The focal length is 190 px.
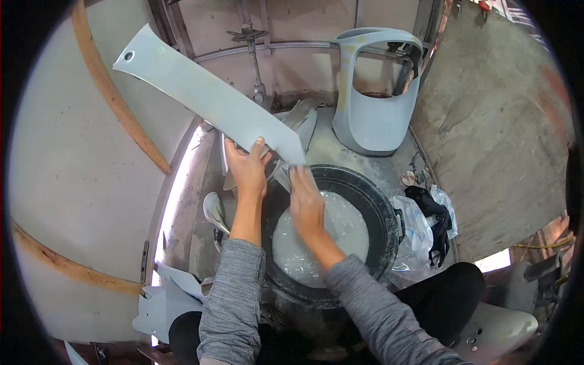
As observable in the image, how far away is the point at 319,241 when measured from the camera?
354 millimetres

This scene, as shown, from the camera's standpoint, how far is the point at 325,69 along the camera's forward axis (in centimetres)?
95.2

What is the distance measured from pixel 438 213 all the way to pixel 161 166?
4.221 ft

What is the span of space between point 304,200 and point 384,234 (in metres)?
0.367

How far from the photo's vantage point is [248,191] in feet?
1.023

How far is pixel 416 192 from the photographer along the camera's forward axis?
737 millimetres

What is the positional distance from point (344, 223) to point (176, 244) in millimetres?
762

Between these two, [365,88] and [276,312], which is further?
[365,88]

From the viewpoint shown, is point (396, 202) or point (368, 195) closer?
point (368, 195)

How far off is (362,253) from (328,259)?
336 millimetres

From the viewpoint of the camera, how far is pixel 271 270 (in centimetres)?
52.0

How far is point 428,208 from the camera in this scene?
0.646 metres

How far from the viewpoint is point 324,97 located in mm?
1107

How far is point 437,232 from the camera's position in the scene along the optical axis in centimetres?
60.9

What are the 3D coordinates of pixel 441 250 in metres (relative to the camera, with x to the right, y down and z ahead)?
(0.626, 0.266, 0.586)

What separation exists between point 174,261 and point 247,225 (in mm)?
667

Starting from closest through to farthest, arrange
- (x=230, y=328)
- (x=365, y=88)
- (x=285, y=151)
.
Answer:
(x=230, y=328), (x=285, y=151), (x=365, y=88)

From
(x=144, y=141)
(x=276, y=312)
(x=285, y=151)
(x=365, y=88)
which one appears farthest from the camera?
(x=365, y=88)

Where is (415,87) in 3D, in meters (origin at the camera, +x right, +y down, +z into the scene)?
(0.551, -0.463, 0.631)

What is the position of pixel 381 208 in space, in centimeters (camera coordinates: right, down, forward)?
(28.9, 6.7, 58.4)

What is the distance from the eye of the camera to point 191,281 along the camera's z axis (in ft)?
1.956

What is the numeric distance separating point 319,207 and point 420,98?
3.345 ft

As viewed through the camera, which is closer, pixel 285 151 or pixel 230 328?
pixel 230 328
